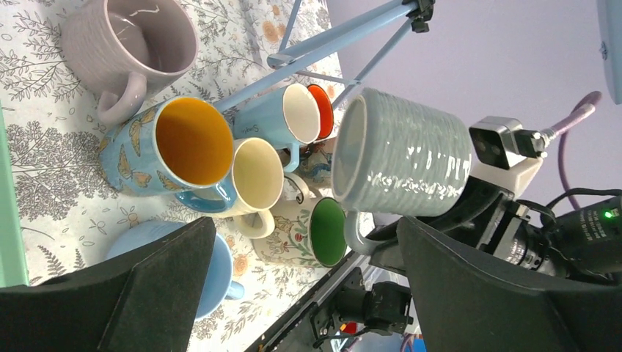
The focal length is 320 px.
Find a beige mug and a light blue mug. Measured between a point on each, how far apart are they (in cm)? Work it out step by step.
Beige mug: at (141, 42), depth ≈ 36.1 cm
Light blue mug: at (277, 117), depth ≈ 40.4 cm
Offset in the image plane ≈ 17.3 cm
Depth offset = 40.4 − 36.1 = 4.3 cm
Total distance = √(offset in the image plane² + depth offset²) = √(17.3² + 4.3²) = 17.8 cm
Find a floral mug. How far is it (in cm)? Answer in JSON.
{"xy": [305, 243], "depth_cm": 42.0}
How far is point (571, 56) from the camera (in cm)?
58.2
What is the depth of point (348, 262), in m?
0.70
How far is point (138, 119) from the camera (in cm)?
27.4
